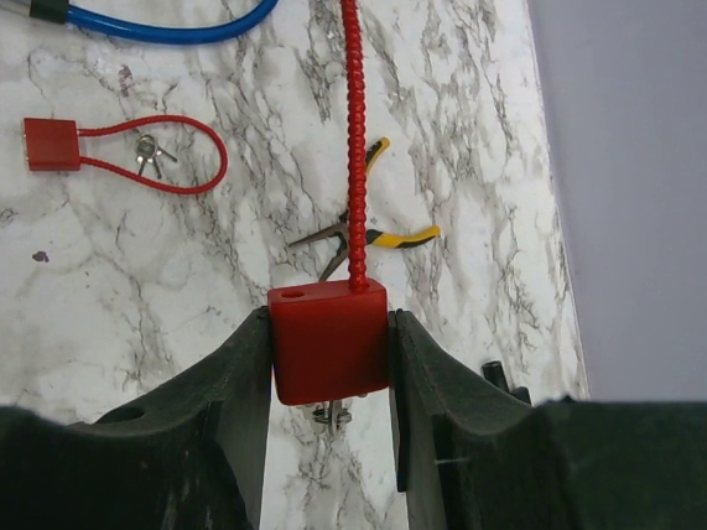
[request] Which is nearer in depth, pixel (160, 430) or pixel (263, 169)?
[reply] pixel (160, 430)
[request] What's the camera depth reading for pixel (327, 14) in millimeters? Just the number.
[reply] 468
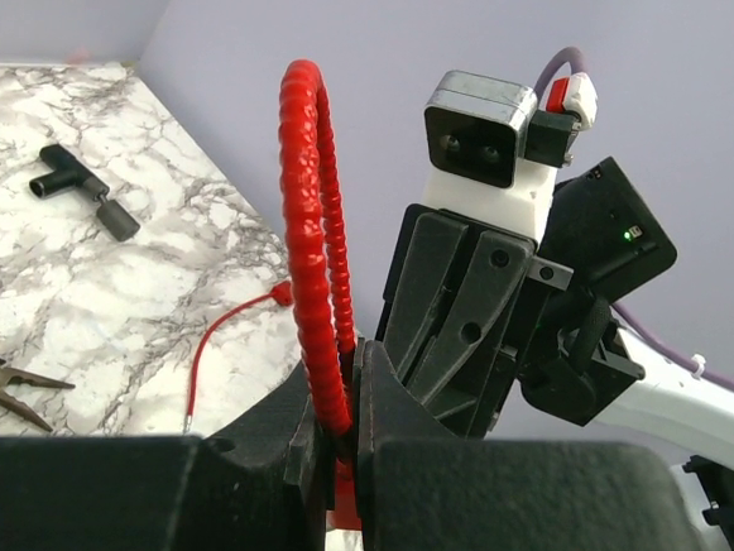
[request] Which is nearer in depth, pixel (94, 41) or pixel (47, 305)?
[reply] pixel (47, 305)
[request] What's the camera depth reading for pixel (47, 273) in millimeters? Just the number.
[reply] 480
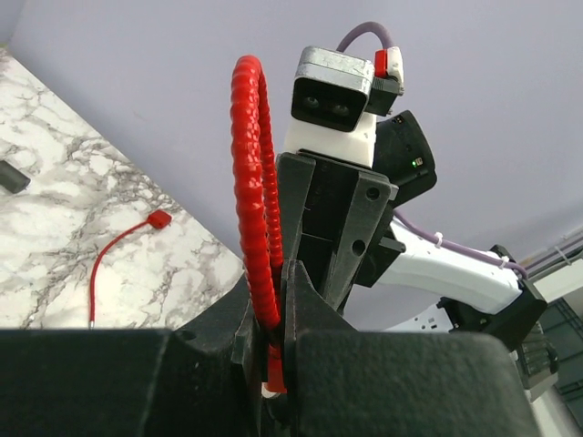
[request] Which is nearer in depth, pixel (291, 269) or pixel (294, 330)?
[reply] pixel (294, 330)
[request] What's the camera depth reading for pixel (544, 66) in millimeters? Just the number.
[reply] 577
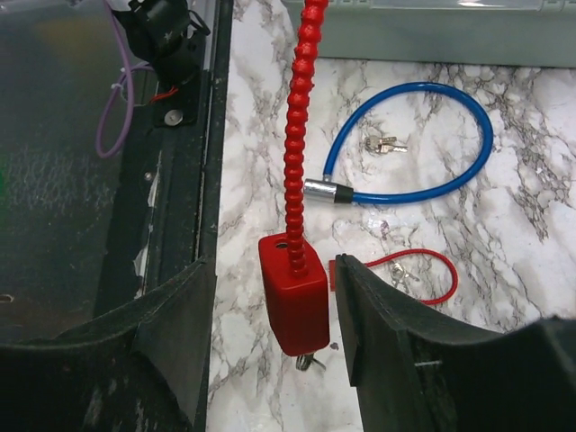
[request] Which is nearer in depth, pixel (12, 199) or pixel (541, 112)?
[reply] pixel (541, 112)
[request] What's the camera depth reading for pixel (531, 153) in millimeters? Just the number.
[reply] 429
